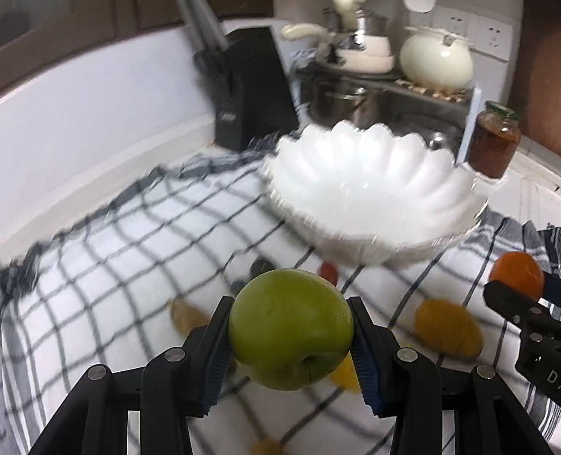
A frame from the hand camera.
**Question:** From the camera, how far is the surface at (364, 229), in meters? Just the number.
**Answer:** 0.330

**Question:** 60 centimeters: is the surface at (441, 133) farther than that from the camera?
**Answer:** No

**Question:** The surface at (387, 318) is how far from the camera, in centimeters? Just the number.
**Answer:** 24.4

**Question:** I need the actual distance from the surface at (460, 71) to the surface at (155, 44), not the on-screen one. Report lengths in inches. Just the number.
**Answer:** 22.3

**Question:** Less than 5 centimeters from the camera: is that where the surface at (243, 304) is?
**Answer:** No

